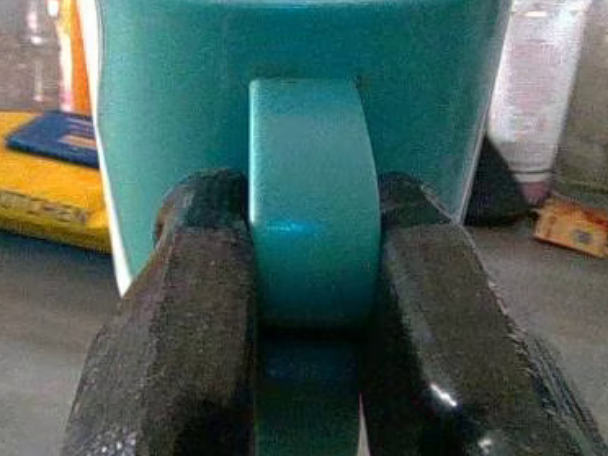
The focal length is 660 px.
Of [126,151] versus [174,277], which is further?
[126,151]

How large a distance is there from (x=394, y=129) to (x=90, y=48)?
55 millimetres

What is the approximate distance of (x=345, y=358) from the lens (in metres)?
0.080

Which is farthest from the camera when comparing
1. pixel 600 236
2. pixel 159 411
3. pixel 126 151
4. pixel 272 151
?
pixel 600 236

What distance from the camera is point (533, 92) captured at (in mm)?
523

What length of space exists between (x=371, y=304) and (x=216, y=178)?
0.027 m

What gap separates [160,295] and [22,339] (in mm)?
264

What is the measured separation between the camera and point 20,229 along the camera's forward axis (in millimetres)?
374

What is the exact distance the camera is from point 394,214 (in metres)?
0.078

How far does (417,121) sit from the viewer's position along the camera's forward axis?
0.354 ft

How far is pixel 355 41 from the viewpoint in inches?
3.66

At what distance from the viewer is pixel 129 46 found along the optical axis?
10.1cm

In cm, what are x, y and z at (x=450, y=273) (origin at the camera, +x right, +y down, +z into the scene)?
(1.4, 0.4, 6.9)

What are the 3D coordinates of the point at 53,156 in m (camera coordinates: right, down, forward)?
(-0.150, -0.043, 0.383)

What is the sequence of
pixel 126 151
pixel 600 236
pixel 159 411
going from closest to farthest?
1. pixel 159 411
2. pixel 126 151
3. pixel 600 236

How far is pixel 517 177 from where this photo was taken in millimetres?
538

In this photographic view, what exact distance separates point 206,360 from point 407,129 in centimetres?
6.0

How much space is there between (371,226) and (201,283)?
0.065 feet

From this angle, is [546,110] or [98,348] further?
[546,110]

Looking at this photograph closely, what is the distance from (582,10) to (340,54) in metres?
0.483

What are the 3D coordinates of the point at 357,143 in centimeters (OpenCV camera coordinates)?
(0.6, -1.0, 8.2)

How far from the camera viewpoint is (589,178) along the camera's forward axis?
564mm
